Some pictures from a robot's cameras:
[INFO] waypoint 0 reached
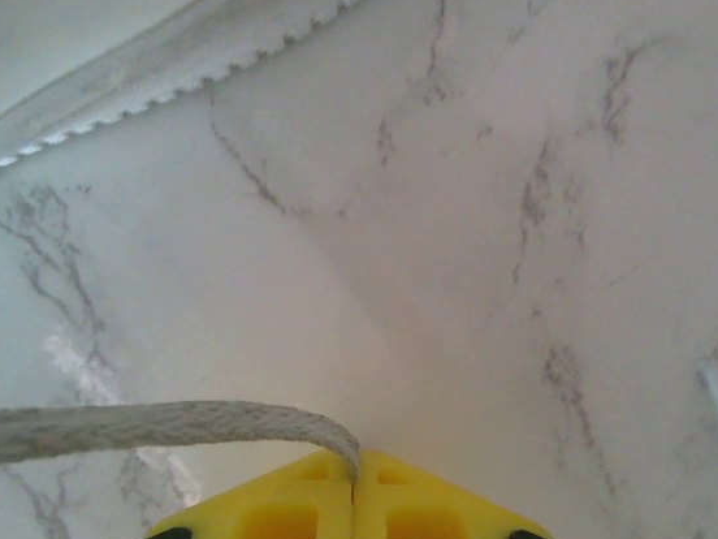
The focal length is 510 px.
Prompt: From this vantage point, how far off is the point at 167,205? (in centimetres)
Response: 8.8 centimetres.

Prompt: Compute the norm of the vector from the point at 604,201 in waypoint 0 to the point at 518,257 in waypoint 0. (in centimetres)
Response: 1.8 centimetres.

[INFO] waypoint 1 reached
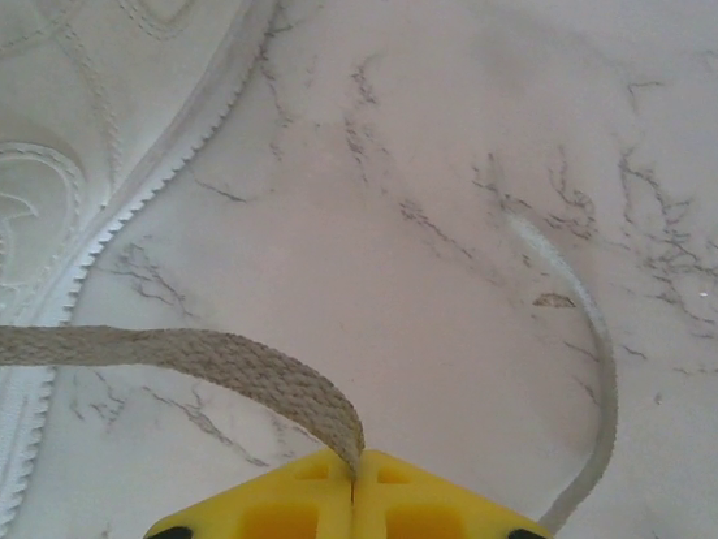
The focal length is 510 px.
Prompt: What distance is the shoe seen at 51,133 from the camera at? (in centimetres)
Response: 11.3 centimetres.

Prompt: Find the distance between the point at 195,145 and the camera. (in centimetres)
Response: 17.2 centimetres.

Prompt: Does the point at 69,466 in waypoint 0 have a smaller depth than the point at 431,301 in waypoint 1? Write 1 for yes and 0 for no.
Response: 1

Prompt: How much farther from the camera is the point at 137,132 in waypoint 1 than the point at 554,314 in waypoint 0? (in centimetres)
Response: 4.3 centimetres.

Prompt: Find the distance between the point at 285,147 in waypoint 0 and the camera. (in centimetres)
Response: 8.7 centimetres.

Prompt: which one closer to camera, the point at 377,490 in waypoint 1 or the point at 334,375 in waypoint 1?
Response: The point at 377,490 in waypoint 1.

